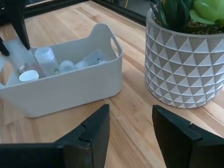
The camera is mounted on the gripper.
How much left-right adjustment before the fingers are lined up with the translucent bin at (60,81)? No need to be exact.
Left: 4 inches
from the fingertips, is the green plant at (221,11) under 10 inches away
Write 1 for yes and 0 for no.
1
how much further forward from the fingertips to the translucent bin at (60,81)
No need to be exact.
Around 4 inches
